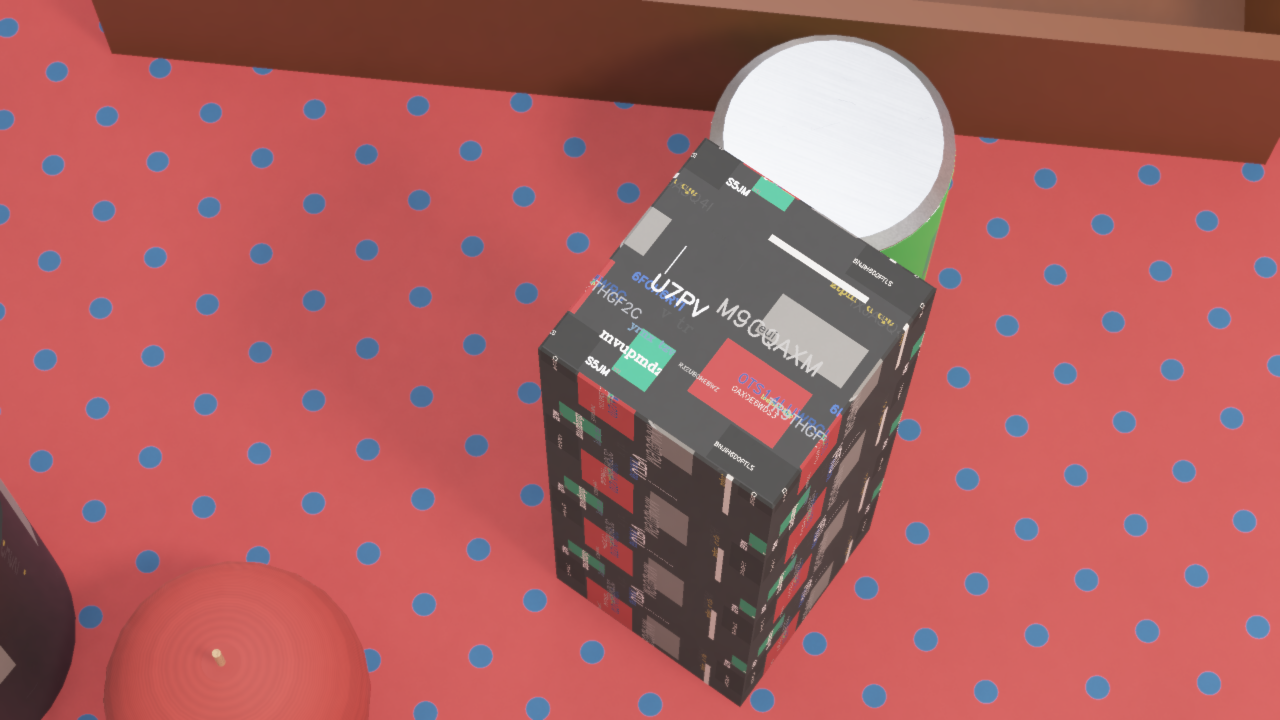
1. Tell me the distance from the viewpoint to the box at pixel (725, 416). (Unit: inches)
26.9 inches
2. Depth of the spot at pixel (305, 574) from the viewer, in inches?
34.7 inches
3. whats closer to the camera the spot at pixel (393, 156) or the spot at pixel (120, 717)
The spot at pixel (120, 717)
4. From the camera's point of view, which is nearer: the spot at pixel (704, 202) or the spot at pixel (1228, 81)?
The spot at pixel (704, 202)
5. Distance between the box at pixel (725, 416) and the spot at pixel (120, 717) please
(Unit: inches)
9.1 inches
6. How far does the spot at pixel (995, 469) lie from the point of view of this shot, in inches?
35.3 inches
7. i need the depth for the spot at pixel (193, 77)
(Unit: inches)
37.2 inches
